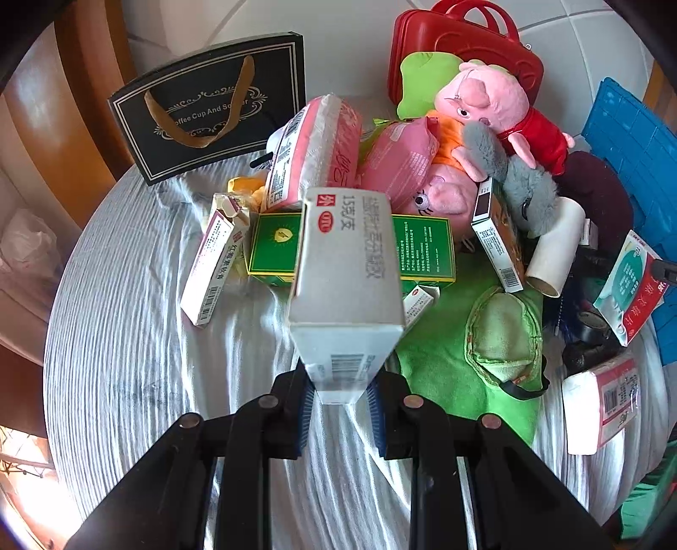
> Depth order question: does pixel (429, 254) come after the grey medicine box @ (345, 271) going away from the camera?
Yes
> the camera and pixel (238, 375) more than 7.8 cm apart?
Yes
